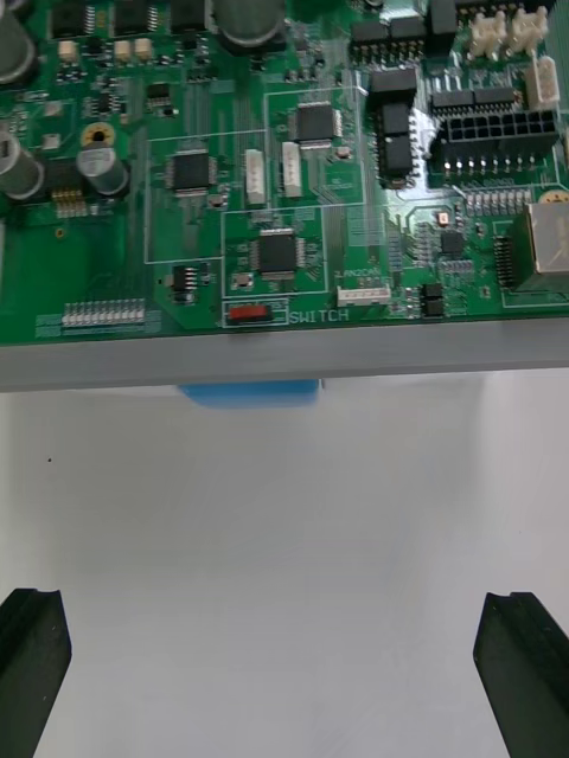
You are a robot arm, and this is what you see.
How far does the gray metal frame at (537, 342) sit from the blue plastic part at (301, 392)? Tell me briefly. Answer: Straight line: 7.4 centimeters.
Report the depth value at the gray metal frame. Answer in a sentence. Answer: I'd estimate 11.0 centimeters.
